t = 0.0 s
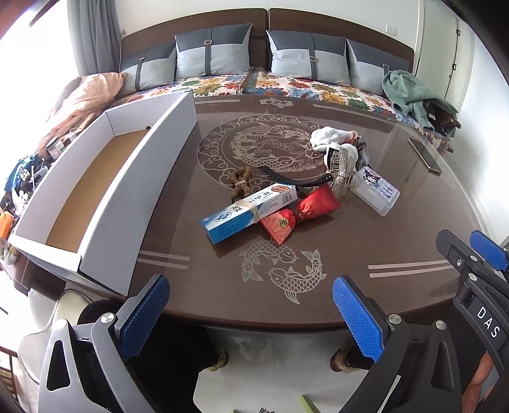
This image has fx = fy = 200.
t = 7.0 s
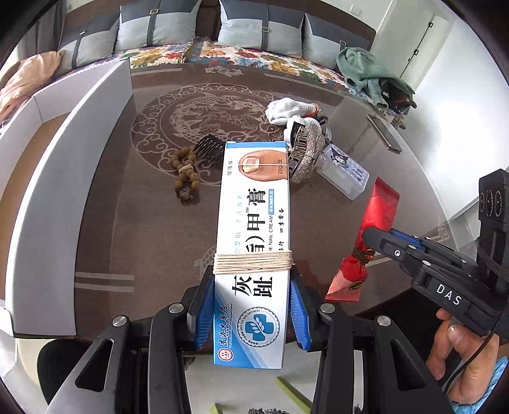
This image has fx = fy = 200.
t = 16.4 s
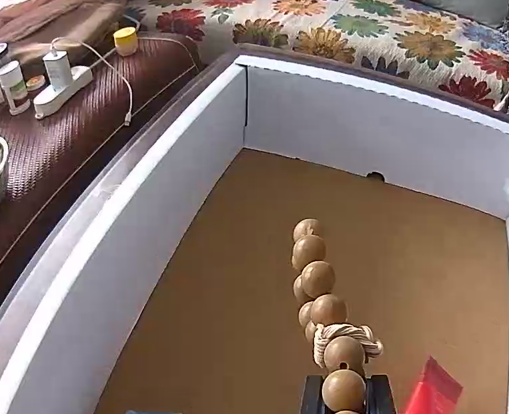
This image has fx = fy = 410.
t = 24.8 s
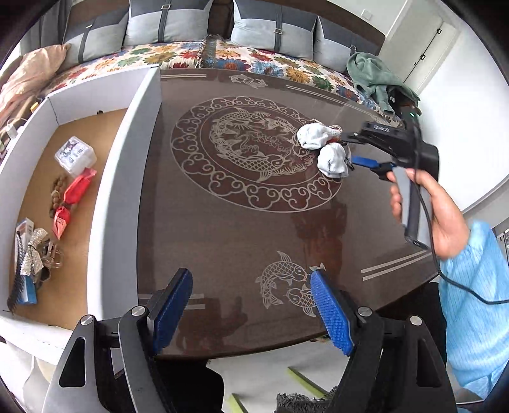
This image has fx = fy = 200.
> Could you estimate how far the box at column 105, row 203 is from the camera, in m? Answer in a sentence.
The box at column 105, row 203 has a depth from the camera of 0.142 metres.
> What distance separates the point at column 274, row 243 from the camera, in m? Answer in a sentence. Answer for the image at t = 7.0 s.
The distance from the camera to the point at column 274, row 243 is 0.106 metres.
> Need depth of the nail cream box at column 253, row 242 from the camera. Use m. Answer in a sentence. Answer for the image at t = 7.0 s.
The image puts the nail cream box at column 253, row 242 at a depth of 0.107 metres.
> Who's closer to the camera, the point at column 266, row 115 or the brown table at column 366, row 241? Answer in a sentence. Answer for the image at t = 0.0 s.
Between the point at column 266, row 115 and the brown table at column 366, row 241, the one closer to the camera is the brown table at column 366, row 241.
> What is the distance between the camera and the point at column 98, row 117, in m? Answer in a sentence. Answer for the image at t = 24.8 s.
The point at column 98, row 117 appears at a camera distance of 0.301 metres.
